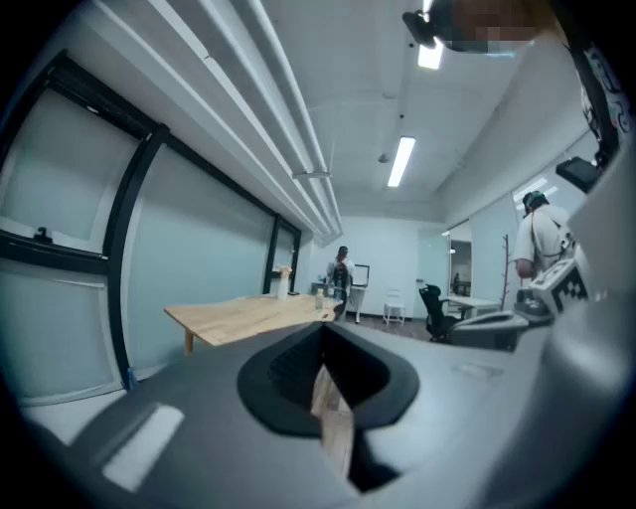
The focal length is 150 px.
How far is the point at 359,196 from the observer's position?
415.4 cm

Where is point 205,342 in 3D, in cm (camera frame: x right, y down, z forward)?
(-44.2, 35.4, 44.0)

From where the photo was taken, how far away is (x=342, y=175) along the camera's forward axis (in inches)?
139.26

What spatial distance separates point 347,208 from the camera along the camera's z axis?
4.16 m

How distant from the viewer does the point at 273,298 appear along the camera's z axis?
1.34 meters

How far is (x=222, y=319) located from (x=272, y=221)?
170.1 centimetres

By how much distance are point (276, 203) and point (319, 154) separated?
2.711 ft

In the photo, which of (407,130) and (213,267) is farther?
(407,130)

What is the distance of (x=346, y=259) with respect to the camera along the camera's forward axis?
2.81 meters

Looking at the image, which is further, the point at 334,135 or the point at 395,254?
the point at 395,254

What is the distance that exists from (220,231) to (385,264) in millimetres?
3533

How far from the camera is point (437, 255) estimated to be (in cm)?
330.1

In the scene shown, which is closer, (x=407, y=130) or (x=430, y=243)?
(x=407, y=130)

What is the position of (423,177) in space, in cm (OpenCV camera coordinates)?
(252.2, -178.8, 302.7)

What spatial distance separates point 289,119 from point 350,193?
11.648 ft

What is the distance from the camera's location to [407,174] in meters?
3.06

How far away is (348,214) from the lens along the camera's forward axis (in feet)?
13.49
